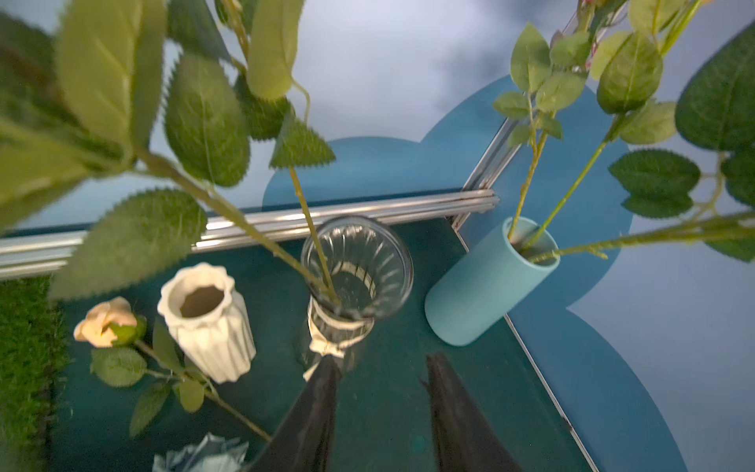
| gripper advance to level with the white vase at <212, 332> (cm) | 10 |
| side offset the white vase at <212, 332> (cm; use signs: + is left) | 14 |
